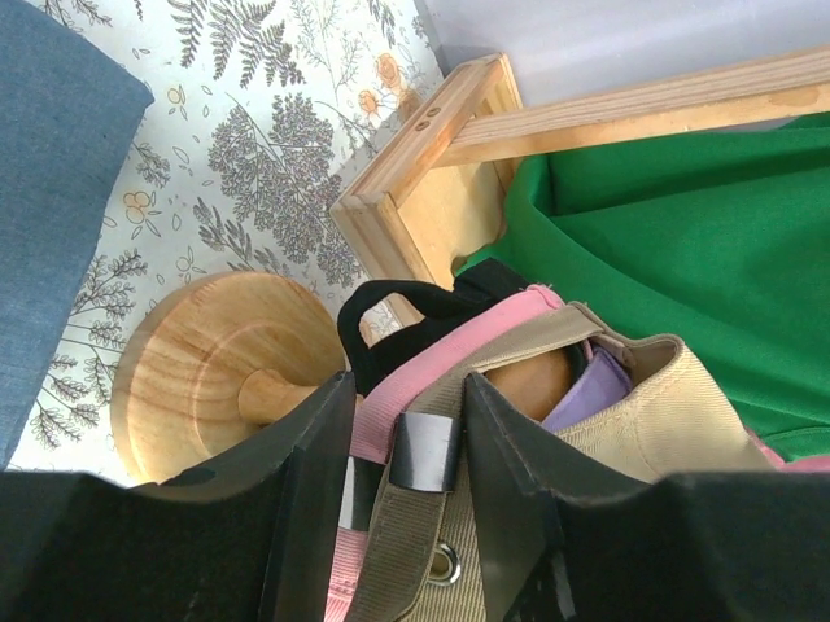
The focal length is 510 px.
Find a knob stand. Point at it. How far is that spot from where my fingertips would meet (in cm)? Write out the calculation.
Where the fingertips would meet: pixel (404, 380), depth: about 14.9 cm
Knob stand: pixel (214, 369), depth: about 27.8 cm
Forward = object depth - fingertip depth = 27.8 - 14.9 = 12.9 cm
Right of the fingertips: about -10.9 cm
Down from the fingertips: about 1.1 cm
Total distance = sqrt(forward^2 + right^2 + down^2) = sqrt(12.9^2 + (-10.9)^2 + 1.1^2) = 16.9 cm
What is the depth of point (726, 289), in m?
0.38
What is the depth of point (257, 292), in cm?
30.0
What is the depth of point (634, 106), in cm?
31.6
